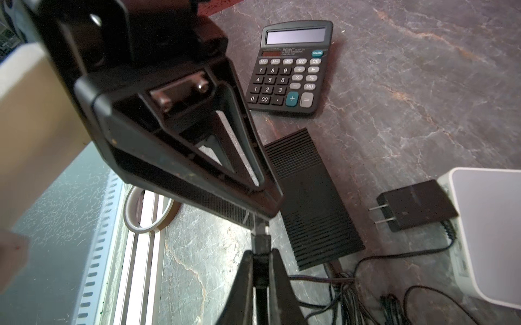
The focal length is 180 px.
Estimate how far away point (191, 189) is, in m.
0.100
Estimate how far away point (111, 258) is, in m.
0.269
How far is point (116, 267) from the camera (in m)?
0.261
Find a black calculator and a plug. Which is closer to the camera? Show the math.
Black calculator: pixel (285, 86), depth ≈ 28.3 cm
Plug: pixel (418, 204), depth ≈ 17.0 cm
Comparison: 17.0 < 28.3
Closer: plug
